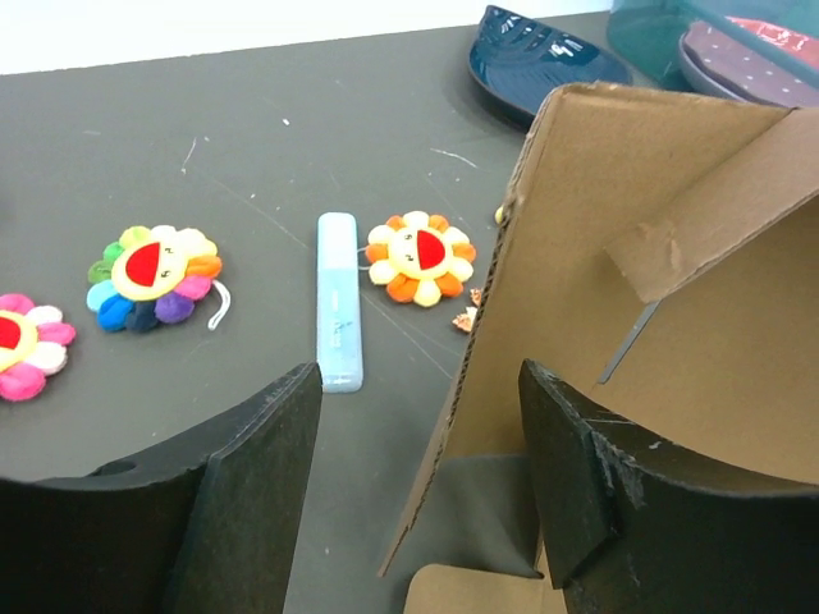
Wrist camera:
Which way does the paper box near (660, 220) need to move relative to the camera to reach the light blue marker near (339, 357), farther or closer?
farther

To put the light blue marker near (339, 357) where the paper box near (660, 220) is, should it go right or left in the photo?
right

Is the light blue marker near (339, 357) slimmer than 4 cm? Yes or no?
yes

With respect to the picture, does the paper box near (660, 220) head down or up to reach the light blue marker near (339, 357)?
down

